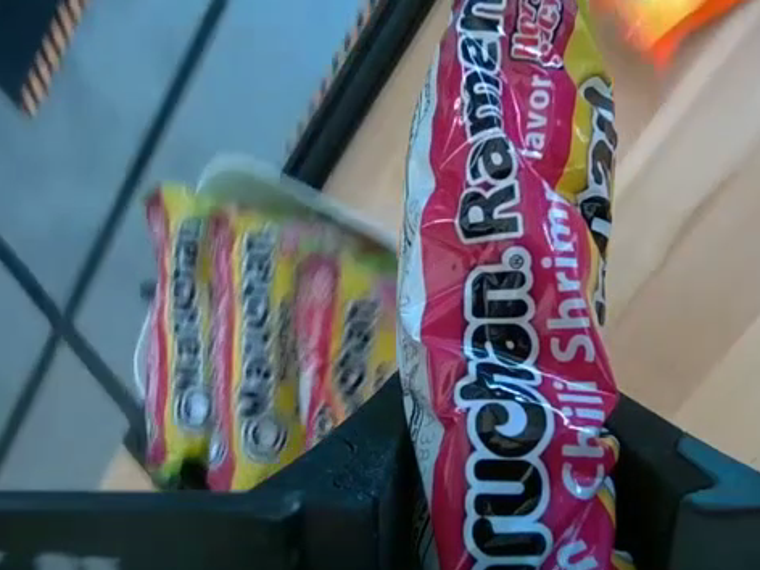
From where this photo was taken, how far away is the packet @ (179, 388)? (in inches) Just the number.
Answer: 9.1
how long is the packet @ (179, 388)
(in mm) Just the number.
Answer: 132
